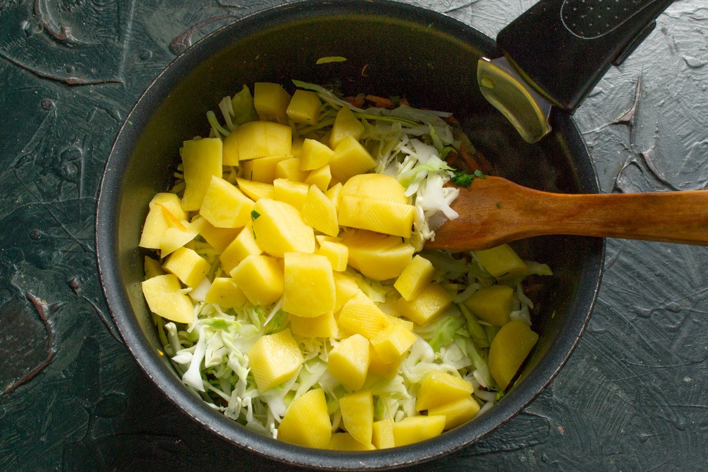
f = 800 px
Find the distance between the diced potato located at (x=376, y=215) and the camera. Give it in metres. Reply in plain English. The camera is 0.379m from the diced potato located at (x=376, y=215).
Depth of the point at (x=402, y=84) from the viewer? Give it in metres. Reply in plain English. Its depth is about 0.416m.
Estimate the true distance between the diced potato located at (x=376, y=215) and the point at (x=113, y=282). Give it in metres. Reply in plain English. Around 0.122m.
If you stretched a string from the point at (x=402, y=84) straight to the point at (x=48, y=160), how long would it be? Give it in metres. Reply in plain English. Looks like 0.190m.
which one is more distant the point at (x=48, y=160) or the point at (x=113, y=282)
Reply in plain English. the point at (x=48, y=160)
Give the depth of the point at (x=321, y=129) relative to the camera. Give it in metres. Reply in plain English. 0.420m, roughly.
